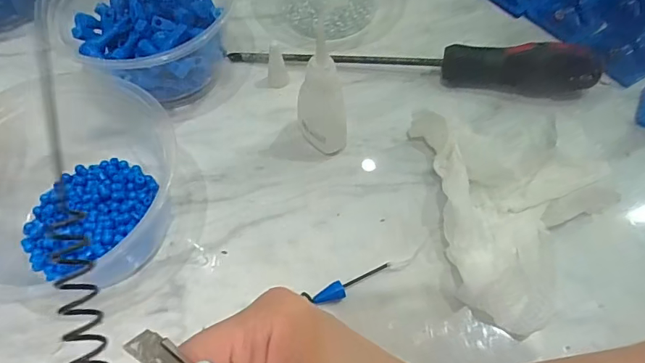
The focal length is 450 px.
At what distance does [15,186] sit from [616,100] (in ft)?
1.27

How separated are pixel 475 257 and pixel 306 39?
0.19 m

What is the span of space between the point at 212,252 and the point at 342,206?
0.08 m

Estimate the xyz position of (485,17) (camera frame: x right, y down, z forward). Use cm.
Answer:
(12.3, -12.3, 34.0)

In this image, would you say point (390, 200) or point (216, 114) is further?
point (216, 114)

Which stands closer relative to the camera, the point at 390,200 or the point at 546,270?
the point at 546,270

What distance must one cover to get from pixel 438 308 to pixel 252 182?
127 mm

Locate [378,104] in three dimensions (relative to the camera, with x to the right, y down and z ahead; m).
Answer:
(0.037, -0.050, 0.299)

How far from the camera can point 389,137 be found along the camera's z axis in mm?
288

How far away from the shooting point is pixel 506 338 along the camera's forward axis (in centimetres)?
22.5

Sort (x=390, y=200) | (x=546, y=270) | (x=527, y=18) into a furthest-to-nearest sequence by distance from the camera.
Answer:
(x=527, y=18)
(x=390, y=200)
(x=546, y=270)

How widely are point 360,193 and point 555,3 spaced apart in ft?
0.70

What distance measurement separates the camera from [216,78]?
1.029ft

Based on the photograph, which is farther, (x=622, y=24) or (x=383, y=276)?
(x=622, y=24)

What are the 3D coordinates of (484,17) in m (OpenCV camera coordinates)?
(0.122, -0.123, 0.340)

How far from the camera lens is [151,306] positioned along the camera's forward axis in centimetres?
23.8

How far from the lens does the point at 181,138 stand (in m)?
0.29

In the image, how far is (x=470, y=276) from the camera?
0.769 feet

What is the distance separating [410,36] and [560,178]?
148 millimetres

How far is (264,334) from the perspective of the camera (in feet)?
0.50

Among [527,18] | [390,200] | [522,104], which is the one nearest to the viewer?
[390,200]

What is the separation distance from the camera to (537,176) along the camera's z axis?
258 mm

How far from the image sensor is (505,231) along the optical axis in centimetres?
24.9
